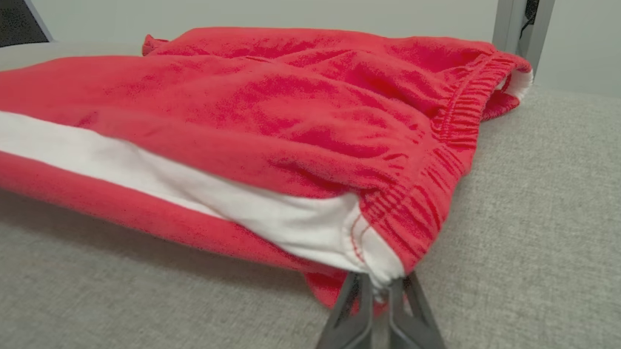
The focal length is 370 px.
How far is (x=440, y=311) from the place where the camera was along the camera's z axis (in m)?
0.108

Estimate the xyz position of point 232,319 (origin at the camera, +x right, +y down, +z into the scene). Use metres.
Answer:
(-0.026, 0.047, 0.120)

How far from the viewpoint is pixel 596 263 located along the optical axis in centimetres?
11.3

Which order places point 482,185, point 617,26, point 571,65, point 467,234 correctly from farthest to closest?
point 571,65 → point 617,26 → point 482,185 → point 467,234

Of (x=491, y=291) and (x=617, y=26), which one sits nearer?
(x=491, y=291)

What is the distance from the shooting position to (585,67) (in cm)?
45.7

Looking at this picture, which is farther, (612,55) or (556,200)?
(612,55)

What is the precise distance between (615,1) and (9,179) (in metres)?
0.575

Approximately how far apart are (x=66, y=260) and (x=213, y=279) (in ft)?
0.209

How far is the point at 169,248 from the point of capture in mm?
151

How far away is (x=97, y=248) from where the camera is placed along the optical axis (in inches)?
6.26

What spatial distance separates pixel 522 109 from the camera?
0.218 meters

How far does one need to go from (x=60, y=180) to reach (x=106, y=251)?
0.100 ft

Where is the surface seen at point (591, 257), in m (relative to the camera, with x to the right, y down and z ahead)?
(0.102, 0.029, 0.115)

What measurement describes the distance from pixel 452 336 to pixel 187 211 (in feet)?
0.312

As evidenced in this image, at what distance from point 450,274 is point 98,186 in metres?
0.126

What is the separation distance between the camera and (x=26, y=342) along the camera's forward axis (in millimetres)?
127

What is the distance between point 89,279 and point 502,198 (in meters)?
0.166

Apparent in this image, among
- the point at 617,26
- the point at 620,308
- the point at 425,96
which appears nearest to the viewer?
the point at 620,308

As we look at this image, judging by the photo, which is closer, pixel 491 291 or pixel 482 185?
pixel 491 291

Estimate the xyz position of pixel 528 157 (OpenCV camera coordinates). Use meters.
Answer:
(0.107, -0.010, 0.169)

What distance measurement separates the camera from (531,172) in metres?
0.160

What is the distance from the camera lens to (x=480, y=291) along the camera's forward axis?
11.1 centimetres
